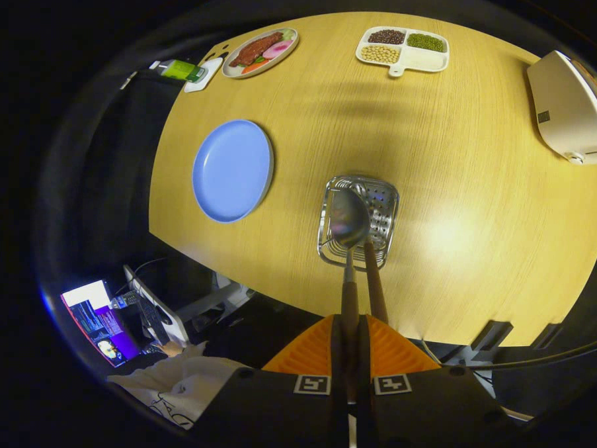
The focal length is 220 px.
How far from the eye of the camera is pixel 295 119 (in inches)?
13.06

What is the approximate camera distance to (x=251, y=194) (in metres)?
0.377

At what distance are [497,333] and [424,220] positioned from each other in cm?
26.5

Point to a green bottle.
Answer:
[182,69]

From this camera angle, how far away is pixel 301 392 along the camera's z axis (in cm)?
5.5

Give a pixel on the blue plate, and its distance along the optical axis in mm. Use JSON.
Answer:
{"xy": [232, 170], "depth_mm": 396}

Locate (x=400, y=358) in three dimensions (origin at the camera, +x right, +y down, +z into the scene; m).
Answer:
(0.043, 0.072, 0.074)

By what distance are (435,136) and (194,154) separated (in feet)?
1.634

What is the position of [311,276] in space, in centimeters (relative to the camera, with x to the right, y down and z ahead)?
(1.9, 9.9, 34.8)

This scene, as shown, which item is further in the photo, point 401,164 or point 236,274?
point 236,274

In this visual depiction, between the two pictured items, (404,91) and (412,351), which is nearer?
(412,351)

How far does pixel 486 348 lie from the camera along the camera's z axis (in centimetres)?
19.9

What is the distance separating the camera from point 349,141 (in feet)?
0.965

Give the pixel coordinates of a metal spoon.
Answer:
[349,220]

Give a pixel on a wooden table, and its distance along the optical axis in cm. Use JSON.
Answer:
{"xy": [486, 205], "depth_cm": 21.1}

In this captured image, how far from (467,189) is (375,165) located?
0.449 feet

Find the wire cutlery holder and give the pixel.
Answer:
(388, 200)

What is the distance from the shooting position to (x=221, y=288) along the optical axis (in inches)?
57.05

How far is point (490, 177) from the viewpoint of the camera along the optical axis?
203 millimetres

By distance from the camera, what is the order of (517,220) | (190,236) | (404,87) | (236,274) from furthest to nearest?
(190,236), (236,274), (404,87), (517,220)

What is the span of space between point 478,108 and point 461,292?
0.327m

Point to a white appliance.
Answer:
[575,112]

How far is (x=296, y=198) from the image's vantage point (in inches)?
13.54
